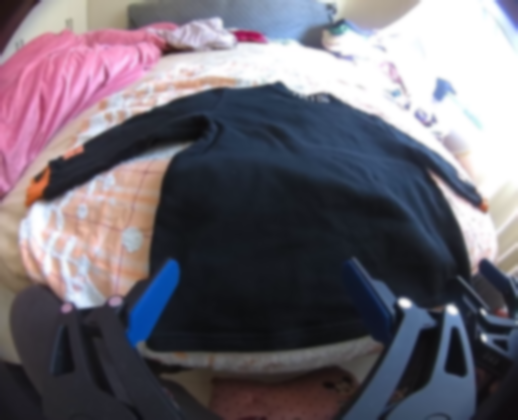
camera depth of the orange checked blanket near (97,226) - 15.5 cm
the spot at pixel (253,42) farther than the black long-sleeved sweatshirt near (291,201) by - 102.5 cm
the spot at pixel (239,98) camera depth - 32.7 cm
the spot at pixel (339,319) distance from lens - 14.4 cm
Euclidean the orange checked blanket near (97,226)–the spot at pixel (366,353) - 31.5 cm
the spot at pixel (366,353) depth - 14.6 cm
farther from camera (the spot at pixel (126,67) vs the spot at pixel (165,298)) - the spot at pixel (126,67)
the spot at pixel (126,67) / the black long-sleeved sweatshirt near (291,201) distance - 71.4 cm
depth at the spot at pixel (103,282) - 13.4 cm
